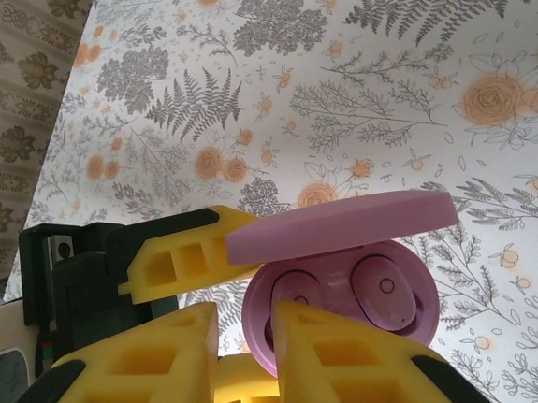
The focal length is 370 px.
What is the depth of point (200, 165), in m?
0.45
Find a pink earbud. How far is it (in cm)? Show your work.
Position in the image: (385, 295)
Opposite edges: (365, 257), (401, 328)
Apparent span = √((401 − 365)² + (328 − 257)²) = 80 px
Actual span ≈ 2.2 cm
Depth = focal length × actual span ÷ apparent span = 370 × 2.2 ÷ 80 = 10.2 cm
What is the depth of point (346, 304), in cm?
10.7
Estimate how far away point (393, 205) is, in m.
0.08
